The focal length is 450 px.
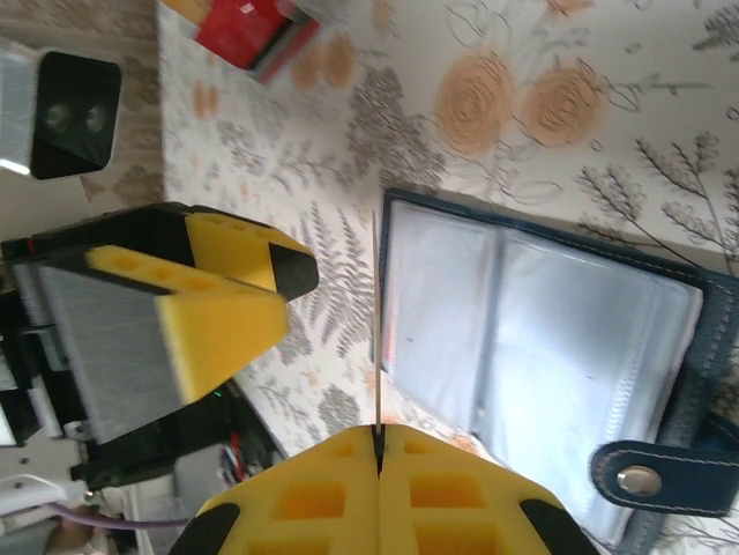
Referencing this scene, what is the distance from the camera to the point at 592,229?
0.157 meters

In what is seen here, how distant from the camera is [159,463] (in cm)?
42.3

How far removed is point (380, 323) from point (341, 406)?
0.093 metres

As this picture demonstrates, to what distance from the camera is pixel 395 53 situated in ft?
0.728

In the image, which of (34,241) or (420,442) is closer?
(420,442)

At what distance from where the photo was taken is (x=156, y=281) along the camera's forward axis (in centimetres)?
13.3

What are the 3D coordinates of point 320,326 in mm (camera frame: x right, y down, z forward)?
(-37, 35, 320)

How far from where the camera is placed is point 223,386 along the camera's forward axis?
0.481 meters

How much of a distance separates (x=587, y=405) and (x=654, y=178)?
78 millimetres

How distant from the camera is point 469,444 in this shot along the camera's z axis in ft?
0.722

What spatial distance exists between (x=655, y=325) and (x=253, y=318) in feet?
0.405

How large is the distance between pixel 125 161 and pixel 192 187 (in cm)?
19.0

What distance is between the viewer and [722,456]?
0.118m

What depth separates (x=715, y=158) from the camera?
0.126m

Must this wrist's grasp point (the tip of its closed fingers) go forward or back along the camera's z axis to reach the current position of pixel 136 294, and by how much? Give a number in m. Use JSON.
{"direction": "forward", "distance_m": 0.031}

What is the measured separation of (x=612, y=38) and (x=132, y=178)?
2.145ft

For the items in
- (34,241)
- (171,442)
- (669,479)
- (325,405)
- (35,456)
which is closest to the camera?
(669,479)

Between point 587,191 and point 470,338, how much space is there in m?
0.076

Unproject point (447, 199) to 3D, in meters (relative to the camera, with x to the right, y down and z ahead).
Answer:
(0.034, -0.036, 0.208)

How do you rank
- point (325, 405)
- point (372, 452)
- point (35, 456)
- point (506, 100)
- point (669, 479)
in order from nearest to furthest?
point (372, 452)
point (669, 479)
point (506, 100)
point (325, 405)
point (35, 456)

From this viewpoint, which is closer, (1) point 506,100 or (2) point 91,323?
(2) point 91,323

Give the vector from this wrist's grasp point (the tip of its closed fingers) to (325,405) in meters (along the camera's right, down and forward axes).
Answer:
(-0.036, 0.059, 0.239)

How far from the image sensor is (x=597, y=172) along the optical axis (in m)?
0.153

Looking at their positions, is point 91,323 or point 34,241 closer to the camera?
point 91,323

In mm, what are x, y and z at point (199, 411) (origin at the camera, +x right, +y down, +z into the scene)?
(-178, 137, 458)

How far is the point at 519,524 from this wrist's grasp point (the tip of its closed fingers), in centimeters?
4.1

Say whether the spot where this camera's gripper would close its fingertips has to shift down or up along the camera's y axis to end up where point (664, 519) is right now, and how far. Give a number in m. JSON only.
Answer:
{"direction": "down", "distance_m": 0.046}
